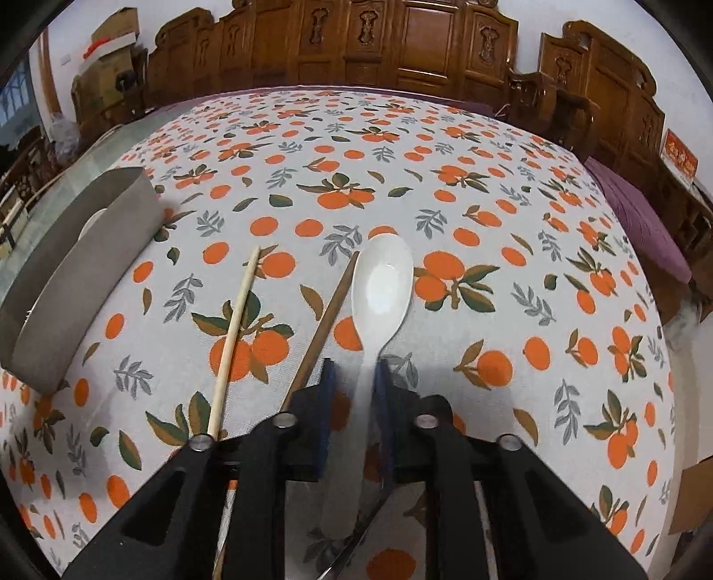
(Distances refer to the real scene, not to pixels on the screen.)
How distant is the spot at (534, 294) from the spot at (145, 358)?
=> Approx. 0.255 m
Distance between the spot at (374, 470) and the spot at (299, 196) please
=> Approx. 0.198 m
Distance from camera to the spot at (504, 361): does it exceed 0.057 m?
=> Yes
What is the distance between the spot at (407, 187) and the spot at (401, 490), measured point to point?
=> Approx. 0.219 m
Give me the depth of the spot at (407, 187).
=> Approx. 0.220 m
Tell me the distance from the viewpoint to the spot at (401, 490).
=> Approx. 0.099 m
i need the depth for the spot at (534, 294)
=> Approx. 0.159 m
